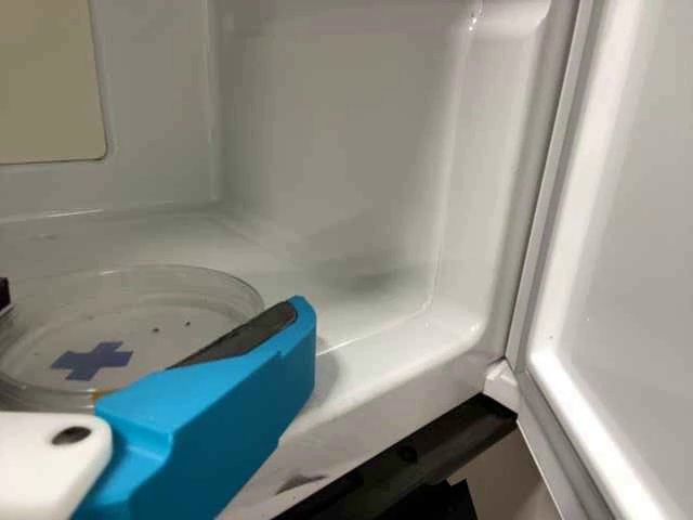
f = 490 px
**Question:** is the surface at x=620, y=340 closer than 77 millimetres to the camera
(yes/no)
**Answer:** no

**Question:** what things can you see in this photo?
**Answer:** there's a clear round dish, a blue cross shape, a blue and white gripper with a dark pad, and a white appliance interior with its door open.

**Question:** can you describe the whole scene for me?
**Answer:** a blue and white gripper is reaching into a white, box-like appliance with its door open on the right. a clear, shallow round dish is at the left by the gripper's finger, with a dark blue cross and a few small dark specks visible in or through it. the rest of the compartment in view looks empty, with a beige panel on the wall at the upper left.

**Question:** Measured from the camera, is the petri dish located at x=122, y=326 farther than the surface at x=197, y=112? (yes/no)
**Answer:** no

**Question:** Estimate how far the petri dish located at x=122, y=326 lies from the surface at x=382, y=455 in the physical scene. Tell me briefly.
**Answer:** Close to 120 millimetres.

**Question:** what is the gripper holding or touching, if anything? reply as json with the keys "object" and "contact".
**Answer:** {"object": "clear round dish", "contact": "appears to be at the dish's edge, but a firm grip isn't clear"}

